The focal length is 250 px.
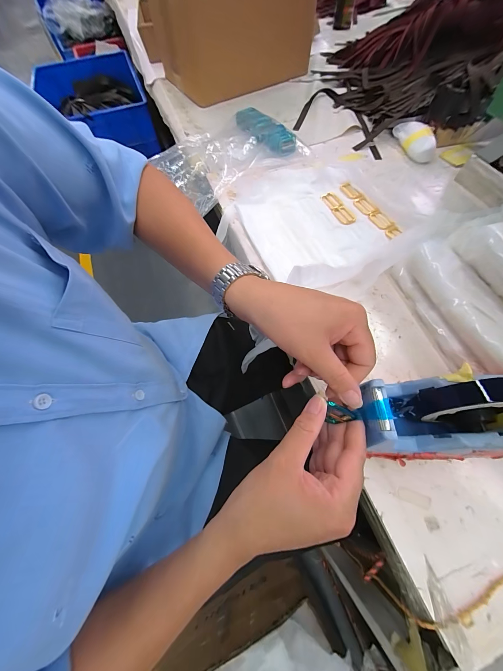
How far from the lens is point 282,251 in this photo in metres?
0.449

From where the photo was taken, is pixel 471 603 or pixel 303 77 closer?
pixel 471 603

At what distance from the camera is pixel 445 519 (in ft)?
0.872

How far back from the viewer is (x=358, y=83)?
26.96 inches

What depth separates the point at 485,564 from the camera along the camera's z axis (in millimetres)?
247

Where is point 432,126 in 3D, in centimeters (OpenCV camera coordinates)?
(39.0, -45.0, 53.8)

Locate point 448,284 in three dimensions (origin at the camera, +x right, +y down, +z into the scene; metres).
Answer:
(0.256, -0.066, 0.323)

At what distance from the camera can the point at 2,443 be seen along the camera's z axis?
0.504 ft

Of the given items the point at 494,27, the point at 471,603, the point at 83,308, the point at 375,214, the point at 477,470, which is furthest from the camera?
the point at 494,27

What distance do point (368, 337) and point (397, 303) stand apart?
0.695ft

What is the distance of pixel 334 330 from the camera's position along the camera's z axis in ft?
0.727

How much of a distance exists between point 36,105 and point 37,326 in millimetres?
179

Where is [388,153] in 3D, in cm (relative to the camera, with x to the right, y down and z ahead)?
(31.4, -41.7, 57.3)

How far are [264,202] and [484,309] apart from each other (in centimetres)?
38.3

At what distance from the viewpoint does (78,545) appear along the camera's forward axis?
0.579ft

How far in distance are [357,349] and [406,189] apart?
1.625 ft

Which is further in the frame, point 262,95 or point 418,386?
point 262,95

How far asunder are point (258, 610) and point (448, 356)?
700mm

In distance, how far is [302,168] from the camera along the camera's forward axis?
0.534 metres

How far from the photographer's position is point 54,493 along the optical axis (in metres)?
0.173

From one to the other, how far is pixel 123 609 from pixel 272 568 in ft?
2.223

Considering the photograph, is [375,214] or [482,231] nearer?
[482,231]

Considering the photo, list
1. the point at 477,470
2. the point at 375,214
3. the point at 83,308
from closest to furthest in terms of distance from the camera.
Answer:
the point at 83,308 → the point at 477,470 → the point at 375,214
